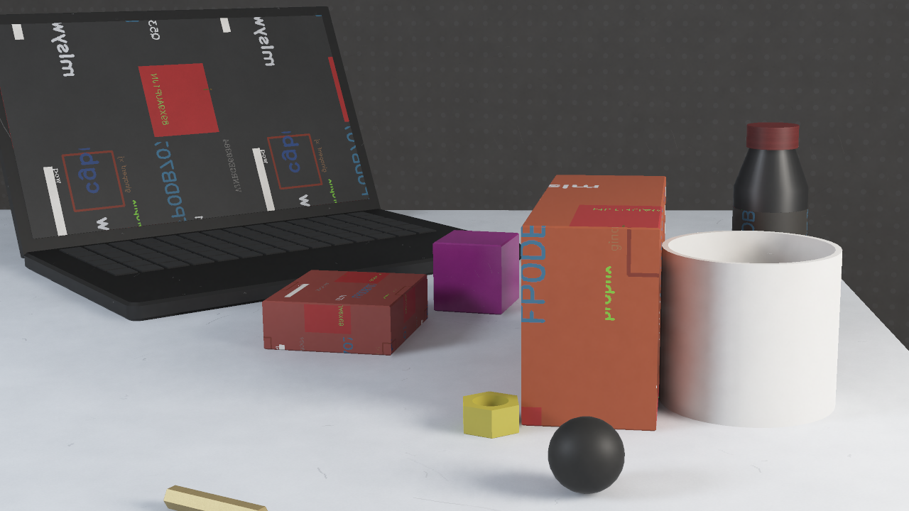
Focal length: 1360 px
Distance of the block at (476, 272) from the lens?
85.1 cm.

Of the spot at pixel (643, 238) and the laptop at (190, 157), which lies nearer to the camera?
The spot at pixel (643, 238).

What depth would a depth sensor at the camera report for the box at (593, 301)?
62.4 cm.

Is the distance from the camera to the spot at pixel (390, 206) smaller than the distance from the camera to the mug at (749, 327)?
No.

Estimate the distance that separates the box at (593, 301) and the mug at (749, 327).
7.3 cm.

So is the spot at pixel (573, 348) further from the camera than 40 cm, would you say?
Yes.

